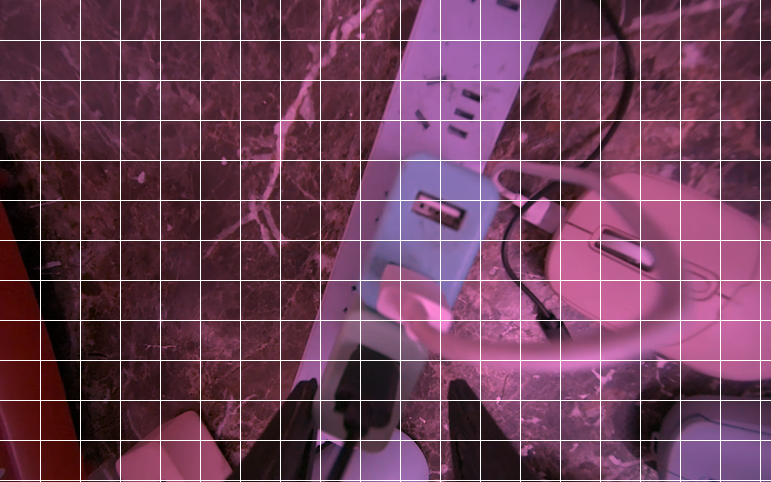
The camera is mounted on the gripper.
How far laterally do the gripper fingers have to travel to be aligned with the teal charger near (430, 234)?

Right: 0.01m.

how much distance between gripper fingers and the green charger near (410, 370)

0.03m.

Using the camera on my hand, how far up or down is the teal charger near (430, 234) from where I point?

Up: 0.06m.

